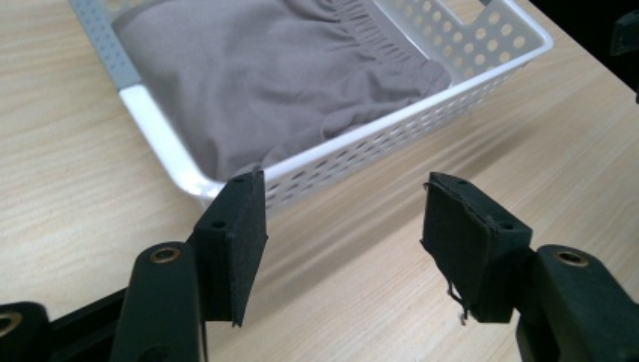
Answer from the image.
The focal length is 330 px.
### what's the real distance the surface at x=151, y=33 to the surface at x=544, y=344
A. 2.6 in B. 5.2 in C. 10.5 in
C

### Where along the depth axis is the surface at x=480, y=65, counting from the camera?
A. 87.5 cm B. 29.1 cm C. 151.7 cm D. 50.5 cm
B

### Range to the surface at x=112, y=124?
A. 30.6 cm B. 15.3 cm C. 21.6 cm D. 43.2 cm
C

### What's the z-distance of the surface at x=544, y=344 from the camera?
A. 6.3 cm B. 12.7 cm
A

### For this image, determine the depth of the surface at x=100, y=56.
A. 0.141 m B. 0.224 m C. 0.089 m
A

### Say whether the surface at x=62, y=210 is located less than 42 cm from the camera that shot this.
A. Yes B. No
A

